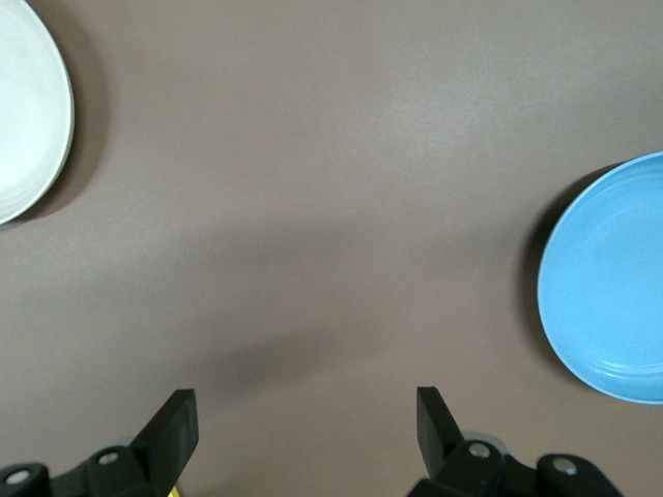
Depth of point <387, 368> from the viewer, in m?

approximately 0.344 m

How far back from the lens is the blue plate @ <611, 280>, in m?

approximately 0.320 m

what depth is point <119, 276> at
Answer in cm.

approximately 33.9 cm

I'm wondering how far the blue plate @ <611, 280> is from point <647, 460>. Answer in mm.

approximately 172 mm

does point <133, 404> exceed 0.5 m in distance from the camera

no

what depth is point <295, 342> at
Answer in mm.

approximately 343 mm

